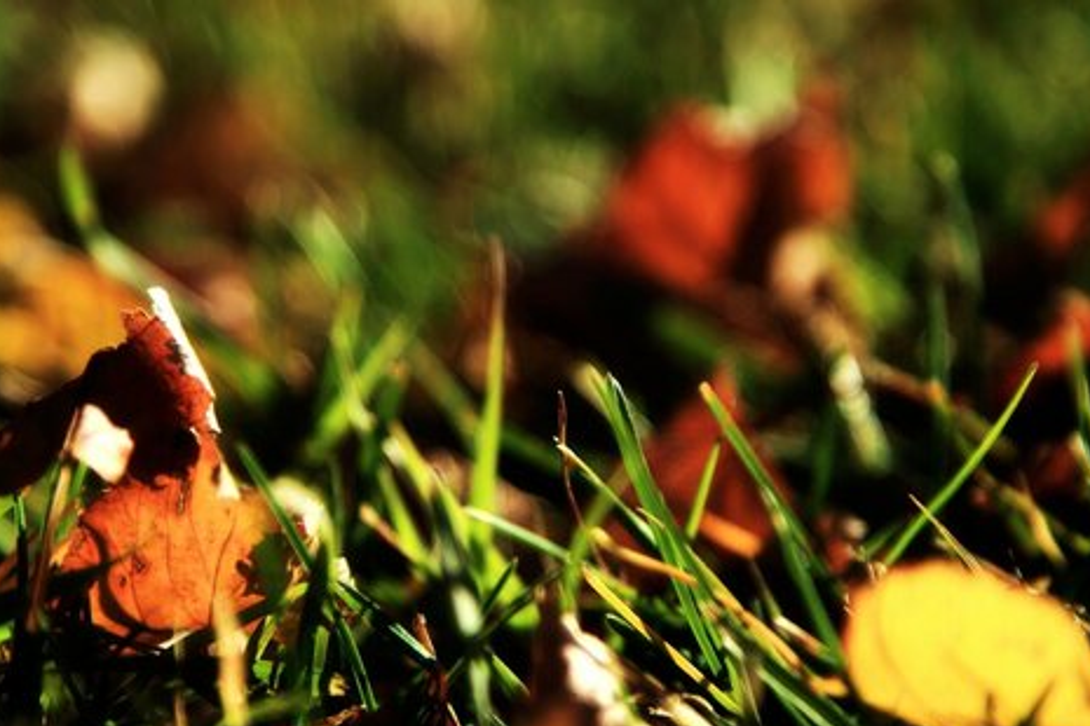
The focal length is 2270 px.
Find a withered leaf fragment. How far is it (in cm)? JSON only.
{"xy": [151, 481], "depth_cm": 31.0}
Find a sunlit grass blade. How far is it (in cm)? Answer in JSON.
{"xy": [491, 408], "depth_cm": 34.2}
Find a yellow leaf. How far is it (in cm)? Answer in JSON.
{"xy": [981, 659], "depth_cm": 29.1}
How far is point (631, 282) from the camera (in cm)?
45.7
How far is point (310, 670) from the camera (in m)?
0.30
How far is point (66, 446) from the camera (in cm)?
30.6
